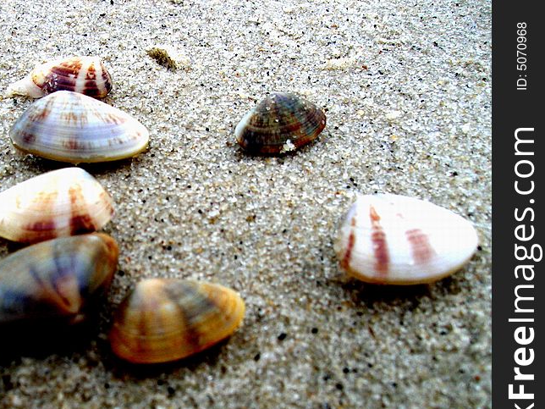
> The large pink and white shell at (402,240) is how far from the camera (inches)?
3.1
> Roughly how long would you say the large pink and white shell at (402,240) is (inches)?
0.7
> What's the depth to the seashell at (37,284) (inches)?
3.0
